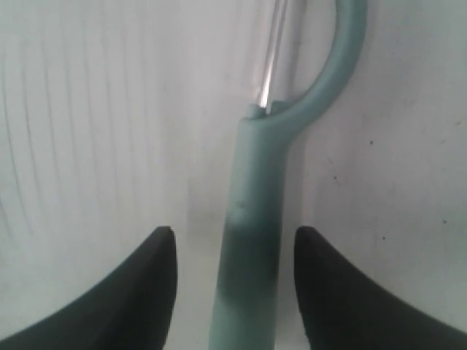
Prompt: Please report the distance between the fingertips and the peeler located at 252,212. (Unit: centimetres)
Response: 1.7 cm

